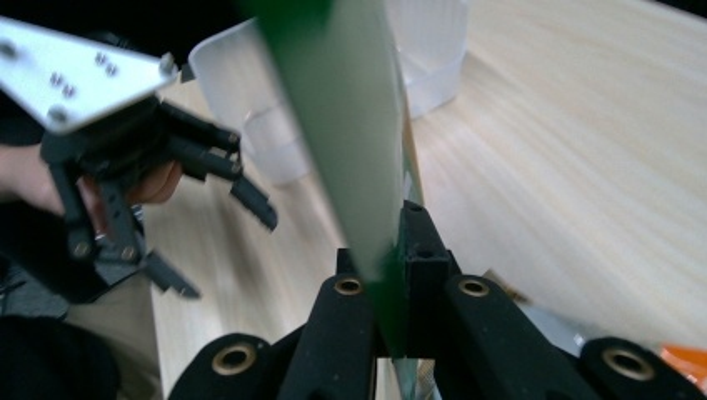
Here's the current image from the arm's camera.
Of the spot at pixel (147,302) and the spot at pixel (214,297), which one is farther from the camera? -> The spot at pixel (147,302).
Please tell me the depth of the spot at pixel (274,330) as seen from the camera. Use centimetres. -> 26.1 centimetres.
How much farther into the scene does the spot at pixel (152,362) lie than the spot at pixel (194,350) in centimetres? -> 9.2 centimetres.
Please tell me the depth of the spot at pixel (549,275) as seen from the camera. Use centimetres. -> 24.7 centimetres.
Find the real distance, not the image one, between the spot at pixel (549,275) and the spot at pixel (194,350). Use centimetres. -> 25.8 centimetres.
